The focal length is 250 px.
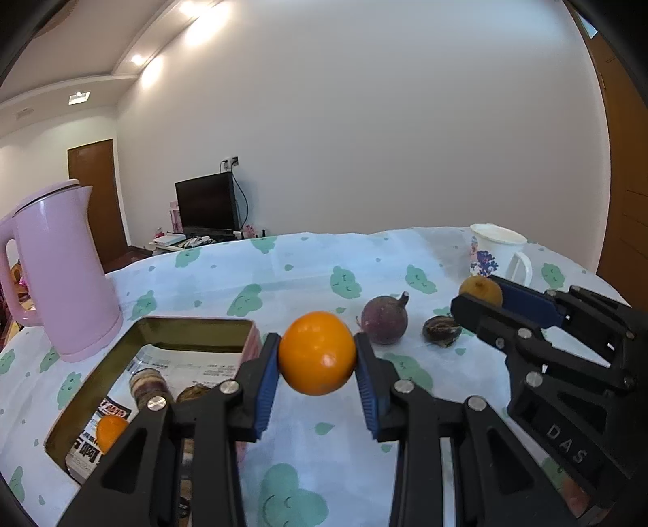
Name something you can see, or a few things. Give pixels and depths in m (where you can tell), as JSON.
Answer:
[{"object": "purple fruit", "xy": [384, 319], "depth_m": 0.231}, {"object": "dark brown fruit", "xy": [442, 330], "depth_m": 0.223}, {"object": "open tin box", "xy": [190, 326], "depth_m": 0.229}, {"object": "small orange", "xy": [110, 432]}, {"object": "pink kettle", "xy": [61, 272]}]

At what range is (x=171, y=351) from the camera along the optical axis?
23.9 centimetres

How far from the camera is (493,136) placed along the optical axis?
83.6 centimetres

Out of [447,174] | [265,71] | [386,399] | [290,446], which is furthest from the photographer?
[265,71]

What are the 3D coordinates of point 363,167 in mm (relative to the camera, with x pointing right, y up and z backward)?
(248, 596, -1237)

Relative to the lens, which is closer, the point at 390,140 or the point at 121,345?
the point at 121,345

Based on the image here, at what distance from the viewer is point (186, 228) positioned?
1.99 metres

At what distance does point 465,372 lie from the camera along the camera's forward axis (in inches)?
7.68

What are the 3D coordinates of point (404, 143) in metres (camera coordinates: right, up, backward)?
(0.446, 0.685, -1.082)

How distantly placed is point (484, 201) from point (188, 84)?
252.0 centimetres

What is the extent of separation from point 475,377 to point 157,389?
0.927ft

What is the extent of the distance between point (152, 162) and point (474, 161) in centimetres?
303.3

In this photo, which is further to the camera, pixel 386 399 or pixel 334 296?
pixel 334 296

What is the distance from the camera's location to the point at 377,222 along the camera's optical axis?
4.355 feet

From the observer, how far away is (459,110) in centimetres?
86.8

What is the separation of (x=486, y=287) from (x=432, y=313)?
190mm

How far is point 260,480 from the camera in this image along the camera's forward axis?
0.12m

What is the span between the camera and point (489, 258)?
292 mm
